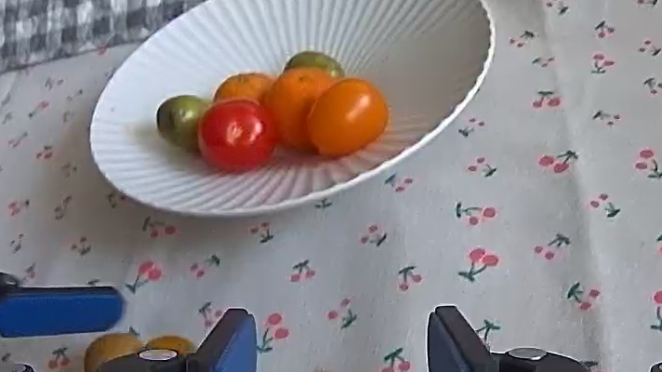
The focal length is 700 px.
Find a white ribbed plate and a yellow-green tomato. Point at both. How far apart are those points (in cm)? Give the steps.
White ribbed plate: at (405, 28), depth ≈ 37.9 cm
Yellow-green tomato: at (178, 116), depth ≈ 33.1 cm
Gap in the image plane ≈ 12.5 cm
Depth gap = 37.9 - 33.1 = 4.8 cm
Straight-line distance = √(gap in the image plane² + depth gap²) = √(12.5² + 4.8²) = 13.4 cm
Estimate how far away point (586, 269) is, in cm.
25.7
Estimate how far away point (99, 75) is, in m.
0.477
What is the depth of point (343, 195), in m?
0.323
